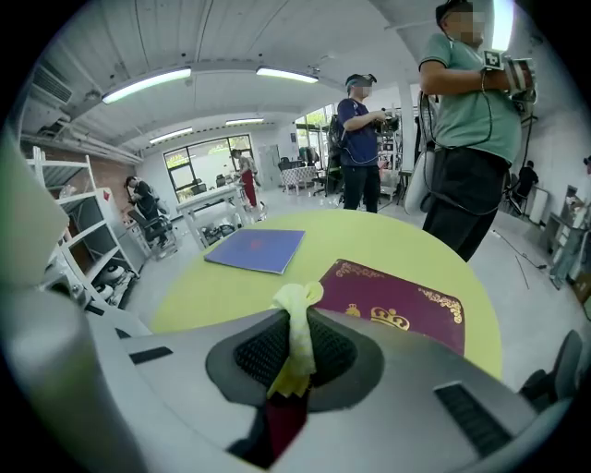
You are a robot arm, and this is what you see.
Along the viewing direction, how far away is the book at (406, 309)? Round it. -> 10 cm
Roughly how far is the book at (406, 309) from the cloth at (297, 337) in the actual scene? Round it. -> 10 cm
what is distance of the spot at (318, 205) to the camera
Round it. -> 305 cm
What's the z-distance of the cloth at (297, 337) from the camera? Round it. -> 9 cm
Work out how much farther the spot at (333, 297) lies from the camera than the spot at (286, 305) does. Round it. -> 4 cm
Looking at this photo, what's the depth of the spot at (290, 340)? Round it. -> 9 cm
